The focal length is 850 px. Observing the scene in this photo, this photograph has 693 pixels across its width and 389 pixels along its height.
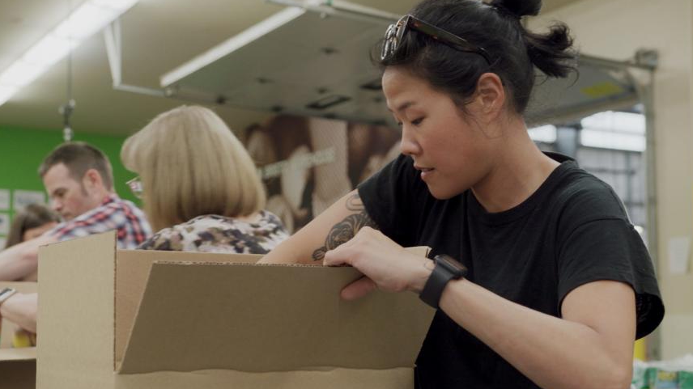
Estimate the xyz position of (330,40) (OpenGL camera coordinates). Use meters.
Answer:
(-0.09, 0.86, -4.71)

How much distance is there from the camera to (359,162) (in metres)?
6.77

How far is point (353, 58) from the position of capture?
512 cm

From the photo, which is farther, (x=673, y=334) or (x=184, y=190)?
(x=673, y=334)

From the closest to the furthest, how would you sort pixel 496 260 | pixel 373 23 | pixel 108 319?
pixel 108 319
pixel 496 260
pixel 373 23

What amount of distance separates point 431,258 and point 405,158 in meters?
0.26

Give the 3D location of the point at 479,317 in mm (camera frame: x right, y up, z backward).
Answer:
(160, -148, -1018)

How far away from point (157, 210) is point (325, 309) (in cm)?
107

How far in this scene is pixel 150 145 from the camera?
6.77 ft

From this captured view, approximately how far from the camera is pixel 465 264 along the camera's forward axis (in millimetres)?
1257

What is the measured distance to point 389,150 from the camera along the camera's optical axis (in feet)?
21.5

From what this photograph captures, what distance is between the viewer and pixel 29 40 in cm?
679

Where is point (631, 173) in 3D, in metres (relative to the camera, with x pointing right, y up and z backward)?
(1.78, 0.13, -5.29)

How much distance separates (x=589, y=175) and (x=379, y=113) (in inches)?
215

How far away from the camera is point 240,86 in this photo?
5.64m

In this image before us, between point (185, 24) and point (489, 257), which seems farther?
point (185, 24)

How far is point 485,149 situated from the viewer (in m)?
1.22

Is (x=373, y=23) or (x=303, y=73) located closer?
(x=373, y=23)

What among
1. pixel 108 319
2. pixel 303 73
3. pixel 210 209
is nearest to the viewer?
pixel 108 319

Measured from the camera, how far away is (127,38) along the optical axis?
6.67 meters

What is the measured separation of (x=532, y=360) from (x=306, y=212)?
6327 millimetres

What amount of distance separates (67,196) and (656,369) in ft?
6.88

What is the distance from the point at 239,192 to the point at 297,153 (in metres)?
5.87
